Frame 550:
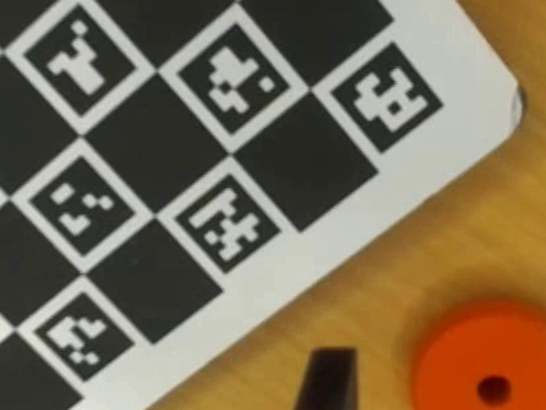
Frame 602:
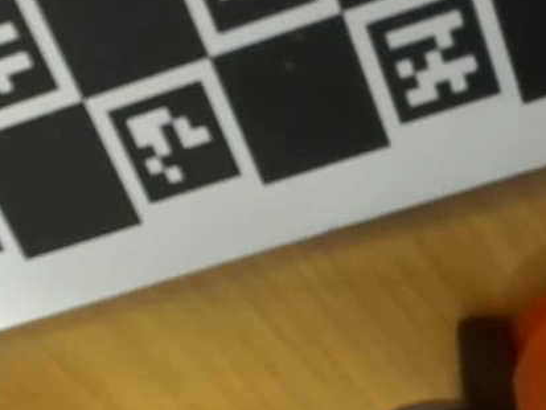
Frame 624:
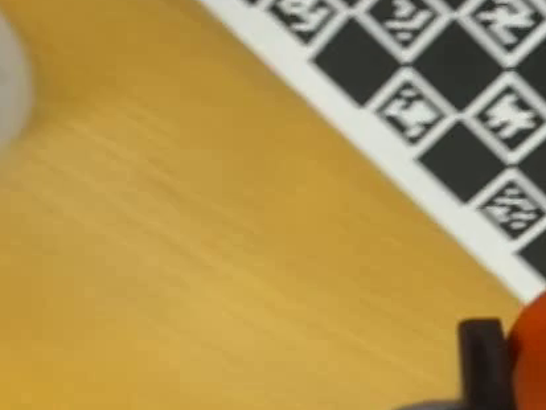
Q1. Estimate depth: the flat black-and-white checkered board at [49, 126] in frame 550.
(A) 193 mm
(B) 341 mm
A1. (A) 193 mm

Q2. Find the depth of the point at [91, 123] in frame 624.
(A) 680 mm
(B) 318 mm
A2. (B) 318 mm

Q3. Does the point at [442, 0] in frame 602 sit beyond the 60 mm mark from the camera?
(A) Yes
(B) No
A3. (A) Yes

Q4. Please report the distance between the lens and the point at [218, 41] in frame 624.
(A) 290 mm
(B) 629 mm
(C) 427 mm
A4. (A) 290 mm

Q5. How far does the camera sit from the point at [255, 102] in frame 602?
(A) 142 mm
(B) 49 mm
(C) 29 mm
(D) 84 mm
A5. (A) 142 mm

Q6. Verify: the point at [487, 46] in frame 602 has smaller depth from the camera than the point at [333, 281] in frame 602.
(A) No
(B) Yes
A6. (B) Yes

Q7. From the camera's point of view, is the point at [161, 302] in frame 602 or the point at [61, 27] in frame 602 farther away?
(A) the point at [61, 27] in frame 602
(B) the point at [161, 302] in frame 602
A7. (B) the point at [161, 302] in frame 602

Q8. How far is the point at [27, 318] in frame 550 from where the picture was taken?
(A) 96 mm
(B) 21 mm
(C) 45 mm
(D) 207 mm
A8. (D) 207 mm

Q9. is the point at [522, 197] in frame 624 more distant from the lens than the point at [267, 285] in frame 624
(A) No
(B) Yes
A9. (A) No

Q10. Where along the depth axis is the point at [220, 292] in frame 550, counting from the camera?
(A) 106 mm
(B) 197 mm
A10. (B) 197 mm

